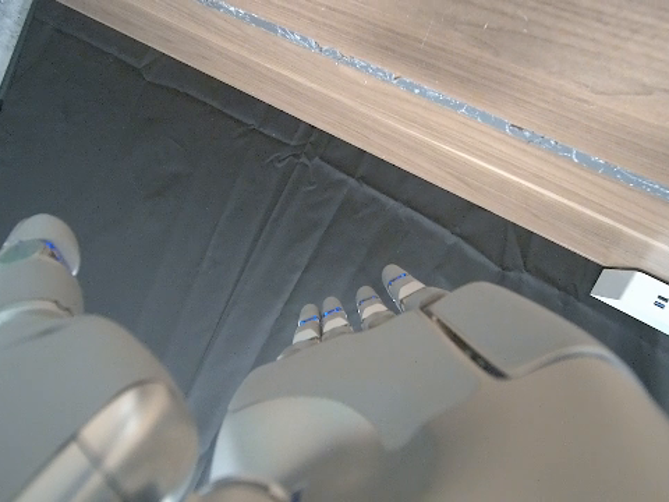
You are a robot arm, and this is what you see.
camera to pixel (x=510, y=122) distance pls
In inches, please.
Roughly 10.6 inches
Need the closer of pixel (x=75, y=186) and pixel (x=294, y=41) to the camera.
Pixel (x=294, y=41)
What's the camera depth reading for pixel (x=50, y=20) (inches)?
Roughly 28.2 inches
